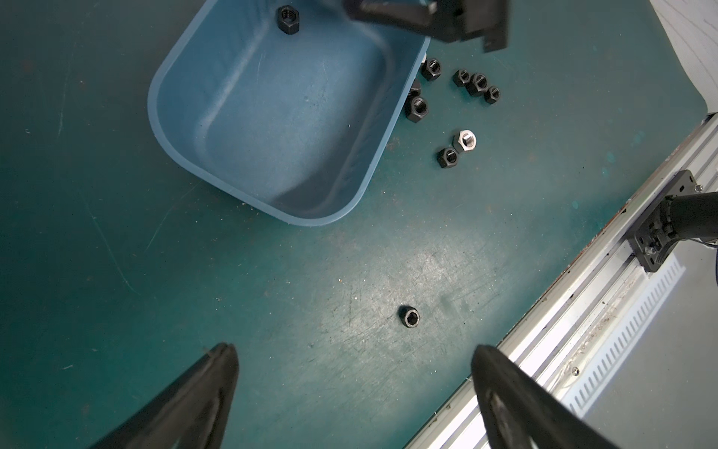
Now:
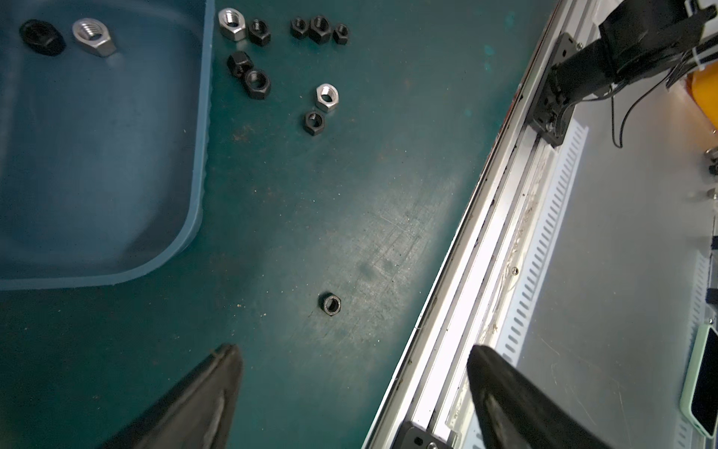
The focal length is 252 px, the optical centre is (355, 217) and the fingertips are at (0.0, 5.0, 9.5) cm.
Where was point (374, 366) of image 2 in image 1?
[424, 391]
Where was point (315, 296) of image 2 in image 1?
[398, 303]
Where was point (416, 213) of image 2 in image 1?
[503, 273]
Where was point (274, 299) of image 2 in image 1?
[367, 289]
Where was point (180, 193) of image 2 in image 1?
[327, 171]
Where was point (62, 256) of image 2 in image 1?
[234, 179]
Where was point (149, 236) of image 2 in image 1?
[293, 195]
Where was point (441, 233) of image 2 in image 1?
[518, 301]
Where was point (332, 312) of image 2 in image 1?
[409, 324]
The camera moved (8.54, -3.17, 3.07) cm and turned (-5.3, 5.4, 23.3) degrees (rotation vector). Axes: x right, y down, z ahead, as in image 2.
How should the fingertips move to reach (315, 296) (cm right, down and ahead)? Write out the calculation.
Match in image 1: (398, 303)
Lens distortion: small
Without the rotation = (398, 303) rotated by (5.3, -5.4, -23.3) degrees = (398, 259)
Disparity in x = 398 − 315 = 83 px
Pixels from centre = 398 − 355 = 43 px
Depth = (focal length × move right − pixels from centre × move ahead) ÷ disparity = (252 × 8.54 − 43 × 3.07) ÷ 83 = (2152.08 − 132.01) ÷ 83 = 2020.07 ÷ 83 = 24.3 cm
Right of the camera ≈ -3.9 cm
Down from the camera ≈ 7.1 cm
From the fingertips = (right, down, depth) − fingertips = (-3.9, 7.1, 24.3) − (0.0, 5.0, 9.5) = (-3.9, 2.1, 14.8) cm
Between the fingers? no
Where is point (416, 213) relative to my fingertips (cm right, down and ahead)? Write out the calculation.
Match in image 1: (503, 273)
Lens distortion: small
Without the rotation = (503, 273) rotated by (5.3, -5.4, -23.3) degrees = (477, 193)
Disparity in x = 477 − 416 = 61 px
Pixels from centre = 477 − 355 = 122 px
Depth = (focal length × move right − pixels from centre × move ahead) ÷ disparity = (252 × 8.54 − 122 × 3.07) ÷ 61 = (2152.08 − 374.54) ÷ 61 = 1777.54 ÷ 61 = 29.1 cm
Right of the camera = (x − centre x) × depth ÷ focal length = (416 − 355) × 29.1 ÷ 252 = 7.0 cm
Down from the camera = (y − centre y) × depth ÷ focal length = (213 − 217) × 29.1 ÷ 252 = -0.5 cm
From the fingertips = (right, down, depth) − fingertips = (7.0, -0.5, 29.1) − (0.0, 5.0, 9.5) = (7.0, -5.5, 19.6) cm
Between the fingers? no
